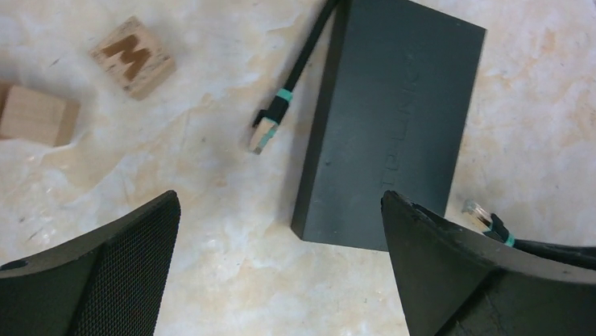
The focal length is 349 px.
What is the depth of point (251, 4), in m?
0.216
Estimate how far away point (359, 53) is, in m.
0.209
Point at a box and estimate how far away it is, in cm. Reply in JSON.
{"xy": [393, 114], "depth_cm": 21.9}
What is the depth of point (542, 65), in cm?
27.7
